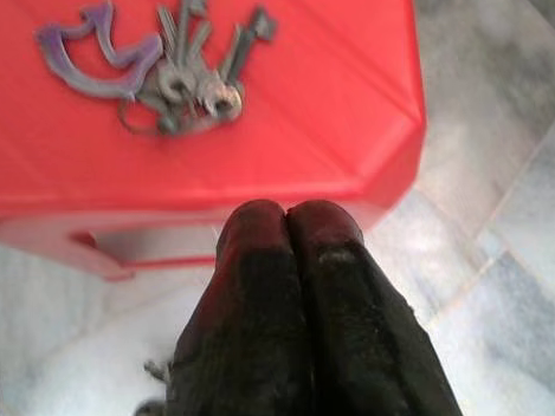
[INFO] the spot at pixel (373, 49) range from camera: 23.7 centimetres
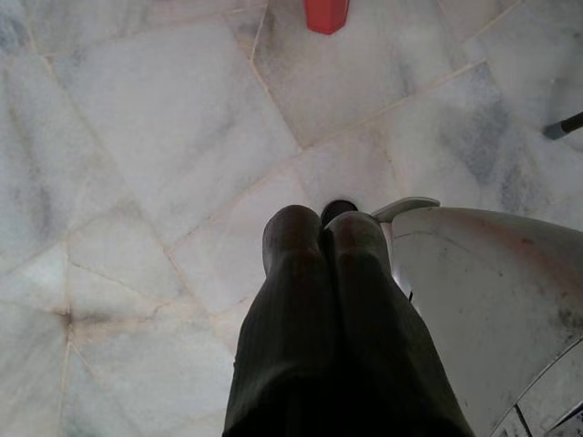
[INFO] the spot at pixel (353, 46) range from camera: 59.4 centimetres
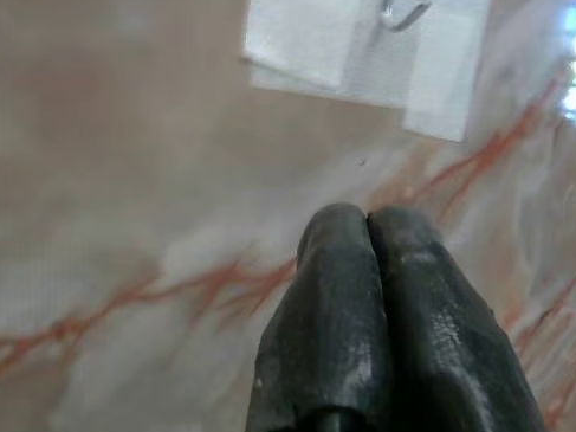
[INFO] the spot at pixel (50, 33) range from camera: 10.0 centimetres
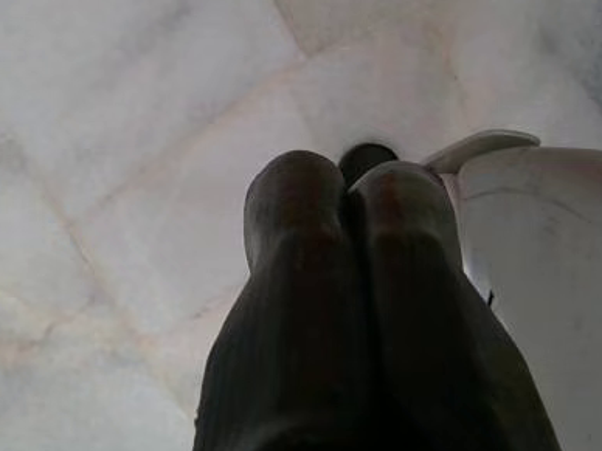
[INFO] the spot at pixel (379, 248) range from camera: 7.3 centimetres
